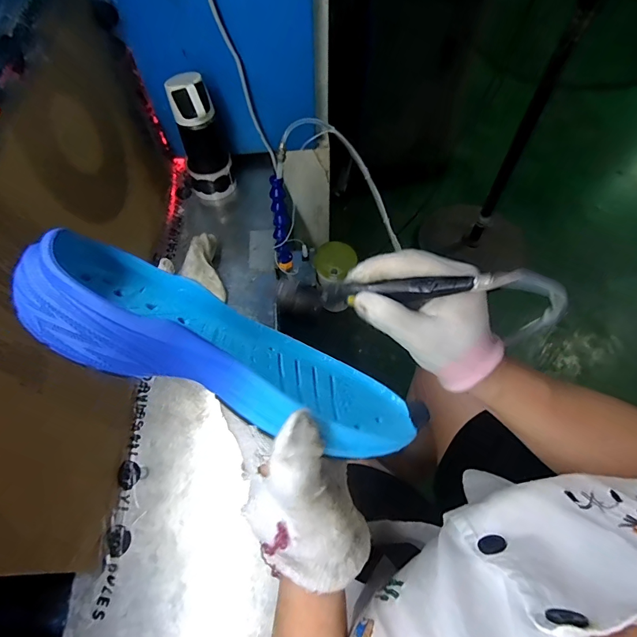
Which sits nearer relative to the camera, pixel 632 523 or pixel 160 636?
pixel 632 523

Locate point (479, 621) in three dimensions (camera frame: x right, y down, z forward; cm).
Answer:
(8.4, 15.8, 20.9)

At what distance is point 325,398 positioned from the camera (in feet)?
0.88

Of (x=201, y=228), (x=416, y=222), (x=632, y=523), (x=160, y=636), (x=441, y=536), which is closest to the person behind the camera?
(x=632, y=523)

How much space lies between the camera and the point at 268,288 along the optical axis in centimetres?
65.0

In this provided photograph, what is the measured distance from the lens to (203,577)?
451 mm

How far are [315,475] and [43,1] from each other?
1.933ft

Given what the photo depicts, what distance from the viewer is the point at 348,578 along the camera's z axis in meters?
0.24

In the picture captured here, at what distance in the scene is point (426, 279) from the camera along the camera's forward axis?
26.1cm

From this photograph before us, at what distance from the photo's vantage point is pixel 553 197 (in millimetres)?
1616

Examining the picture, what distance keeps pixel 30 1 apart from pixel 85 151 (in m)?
0.15

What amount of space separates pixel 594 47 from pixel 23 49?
107.7 cm

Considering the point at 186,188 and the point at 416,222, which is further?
the point at 416,222

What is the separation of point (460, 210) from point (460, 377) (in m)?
1.45

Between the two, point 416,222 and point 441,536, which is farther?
point 416,222

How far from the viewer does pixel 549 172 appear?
5.393ft

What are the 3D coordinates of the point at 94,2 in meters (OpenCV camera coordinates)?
(-0.302, -0.428, 0.540)

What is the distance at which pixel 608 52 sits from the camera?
88.6 centimetres

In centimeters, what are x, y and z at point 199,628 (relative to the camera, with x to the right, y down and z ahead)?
(-12.7, 33.1, 42.7)

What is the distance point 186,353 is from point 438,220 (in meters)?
1.51

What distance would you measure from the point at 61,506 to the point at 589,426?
19.61 inches

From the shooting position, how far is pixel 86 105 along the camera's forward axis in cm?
50.6

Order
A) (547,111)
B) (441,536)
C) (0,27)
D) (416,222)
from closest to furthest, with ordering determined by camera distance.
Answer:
(441,536)
(0,27)
(416,222)
(547,111)
